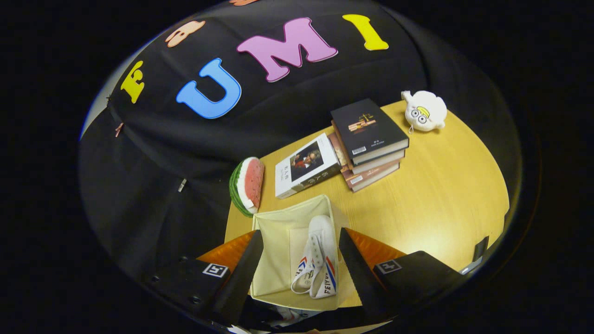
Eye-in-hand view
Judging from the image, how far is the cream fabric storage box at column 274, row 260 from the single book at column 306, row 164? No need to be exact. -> 357 mm
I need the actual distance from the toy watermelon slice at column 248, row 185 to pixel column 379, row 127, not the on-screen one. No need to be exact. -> 511 mm
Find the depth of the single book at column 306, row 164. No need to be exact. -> 510 mm
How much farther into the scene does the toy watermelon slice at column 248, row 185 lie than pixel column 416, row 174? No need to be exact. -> 220 mm
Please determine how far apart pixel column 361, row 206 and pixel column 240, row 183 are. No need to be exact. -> 442 mm
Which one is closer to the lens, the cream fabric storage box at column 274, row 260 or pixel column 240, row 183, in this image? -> The cream fabric storage box at column 274, row 260
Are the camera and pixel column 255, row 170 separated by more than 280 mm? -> Yes
